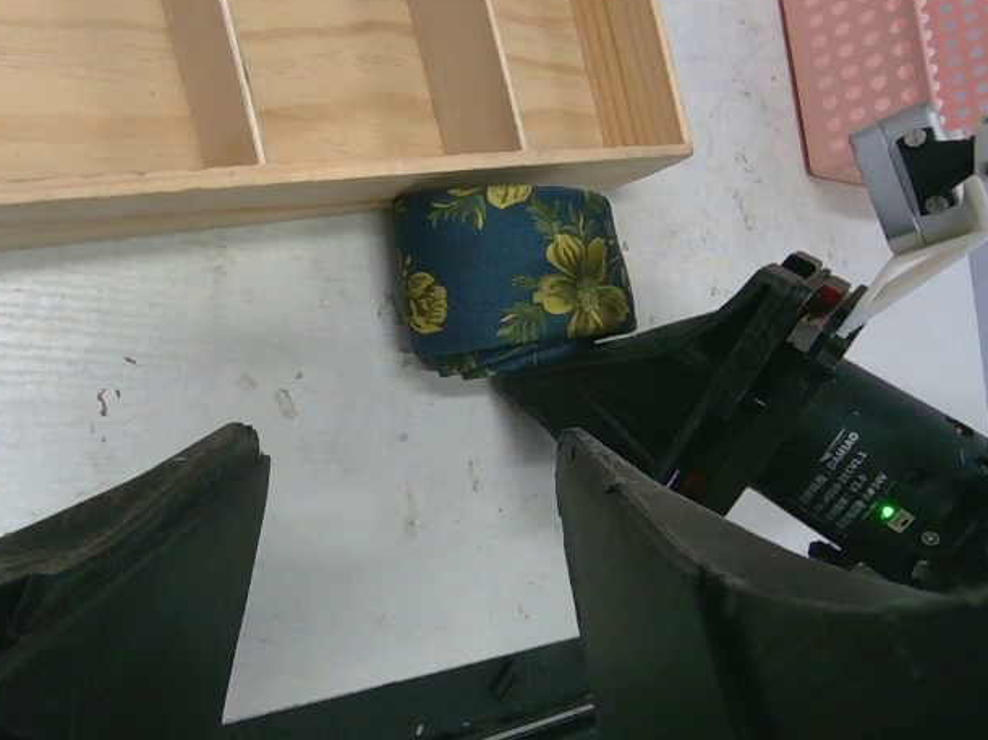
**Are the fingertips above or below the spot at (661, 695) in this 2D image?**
above

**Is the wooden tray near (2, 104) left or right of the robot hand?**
left

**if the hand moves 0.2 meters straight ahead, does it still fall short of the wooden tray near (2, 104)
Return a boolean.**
false

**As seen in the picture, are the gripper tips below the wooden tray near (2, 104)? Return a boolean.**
true

